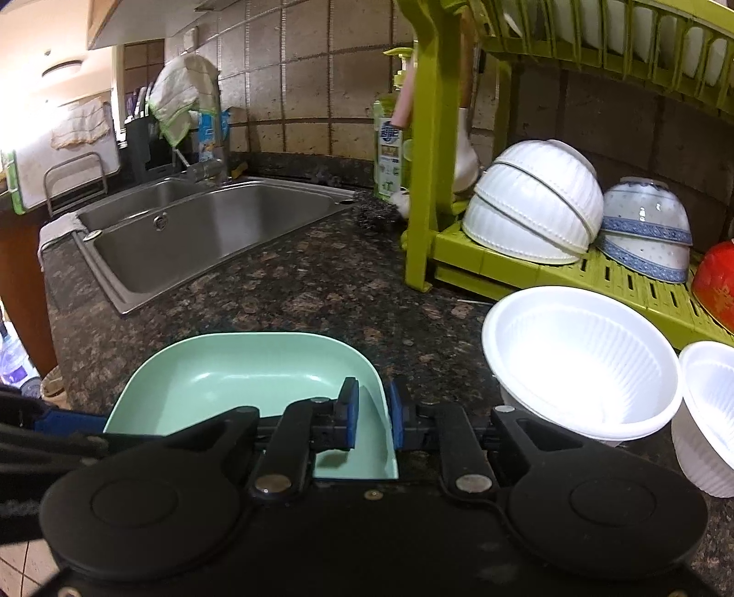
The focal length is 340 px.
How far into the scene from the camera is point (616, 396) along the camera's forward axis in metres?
0.180

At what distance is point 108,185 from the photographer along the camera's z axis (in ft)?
2.689

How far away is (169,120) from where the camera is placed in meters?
0.520

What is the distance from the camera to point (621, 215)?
0.871 ft

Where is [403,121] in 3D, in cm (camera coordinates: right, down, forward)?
(2.4, -15.7, 27.2)

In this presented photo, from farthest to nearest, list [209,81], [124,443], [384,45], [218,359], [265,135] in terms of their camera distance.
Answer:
[265,135] → [209,81] → [384,45] → [218,359] → [124,443]

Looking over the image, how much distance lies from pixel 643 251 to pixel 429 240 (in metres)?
0.212

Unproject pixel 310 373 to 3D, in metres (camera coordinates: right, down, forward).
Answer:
(-0.036, 0.040, 0.183)

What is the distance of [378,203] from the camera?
45.6 centimetres

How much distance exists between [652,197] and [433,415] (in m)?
0.319

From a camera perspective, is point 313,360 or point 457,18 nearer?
point 313,360

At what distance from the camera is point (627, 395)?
0.563 feet

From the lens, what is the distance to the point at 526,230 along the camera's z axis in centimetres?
25.1

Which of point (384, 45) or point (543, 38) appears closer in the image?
point (543, 38)

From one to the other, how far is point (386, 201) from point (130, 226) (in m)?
0.542

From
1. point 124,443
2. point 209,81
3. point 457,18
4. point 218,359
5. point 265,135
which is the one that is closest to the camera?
point 124,443

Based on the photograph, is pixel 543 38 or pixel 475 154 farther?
pixel 475 154

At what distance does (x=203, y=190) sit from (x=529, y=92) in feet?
2.405

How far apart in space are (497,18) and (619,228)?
0.231 m

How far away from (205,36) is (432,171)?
3.446ft

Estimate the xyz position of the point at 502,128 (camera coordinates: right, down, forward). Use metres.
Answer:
(0.171, -0.232, 0.400)

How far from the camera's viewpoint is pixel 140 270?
2.014 feet

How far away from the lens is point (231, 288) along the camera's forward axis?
33.2cm
